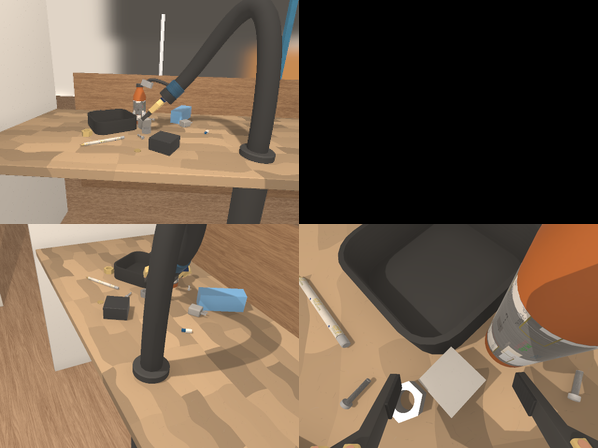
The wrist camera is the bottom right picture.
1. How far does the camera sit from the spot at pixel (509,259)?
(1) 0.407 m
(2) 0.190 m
2
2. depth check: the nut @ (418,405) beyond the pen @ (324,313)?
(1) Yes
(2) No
2
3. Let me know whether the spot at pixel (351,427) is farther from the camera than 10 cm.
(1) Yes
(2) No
1
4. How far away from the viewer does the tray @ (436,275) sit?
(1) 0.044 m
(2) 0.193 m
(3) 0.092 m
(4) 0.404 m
2
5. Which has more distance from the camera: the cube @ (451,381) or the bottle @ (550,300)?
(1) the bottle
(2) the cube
2
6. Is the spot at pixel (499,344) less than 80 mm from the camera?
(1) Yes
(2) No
2
